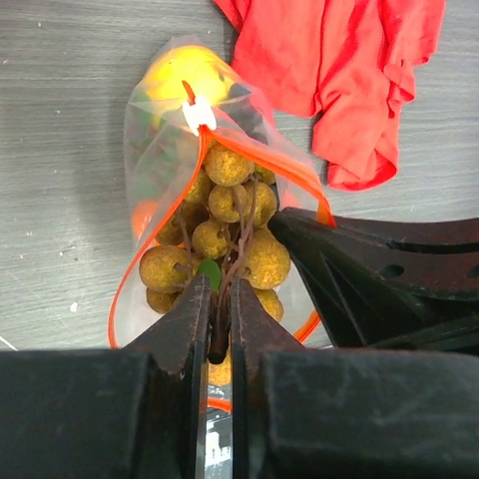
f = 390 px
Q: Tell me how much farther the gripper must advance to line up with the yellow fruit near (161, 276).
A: Something like 30 millimetres.
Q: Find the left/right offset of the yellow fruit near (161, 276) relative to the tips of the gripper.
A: Probably 29 millimetres to the left.
